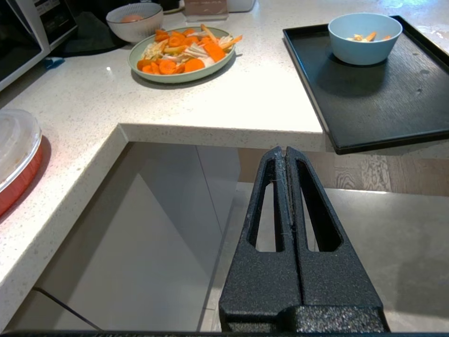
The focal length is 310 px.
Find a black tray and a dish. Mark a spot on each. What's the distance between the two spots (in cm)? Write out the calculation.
Black tray: pixel (408, 100), depth: about 44.5 cm
Dish: pixel (178, 55), depth: about 56.1 cm
Difference across the image: about 38.3 cm
Depth difference = 56.1 - 44.5 = 11.6 cm
Total distance = sqrt(difference across the image^2 + depth difference^2) = sqrt(38.3^2 + 11.6^2) = 40.0 cm
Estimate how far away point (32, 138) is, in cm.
37.7
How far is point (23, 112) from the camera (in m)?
0.412
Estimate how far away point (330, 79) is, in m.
0.497
